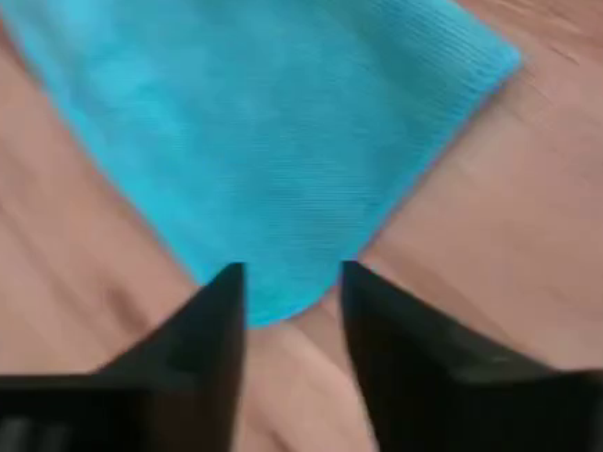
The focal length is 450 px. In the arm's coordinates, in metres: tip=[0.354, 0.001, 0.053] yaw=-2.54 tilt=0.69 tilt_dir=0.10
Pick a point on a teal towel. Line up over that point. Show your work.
Teal towel: at (269, 79)
Going straight down, the gripper lands at: (391, 250)
Error right in the picture ≈ -0.049 m
Error up in the picture ≈ 0.065 m
Picture right, in the arm's axes = (cos(yaw), sin(yaw)) = (cos(-2.54), sin(-2.54)) = (-0.824, -0.566)
Picture up, in the arm's axes = (-sin(yaw), cos(yaw)) = (0.566, -0.824)
Move = error right × picture right + error up × picture up = -0.049 × (-0.824, -0.566) + 0.065 × (0.566, -0.824) = (0.077, -0.026) m
Target = tip + move = (0.354, 0.001) + (0.077, -0.026) = (0.431, -0.025) m
Length of the move = √(0.077² + (-0.026)²) = 0.081 m
Lined up to begin with (within 0.02 m)? 0.081 ≥ 0.02, so no
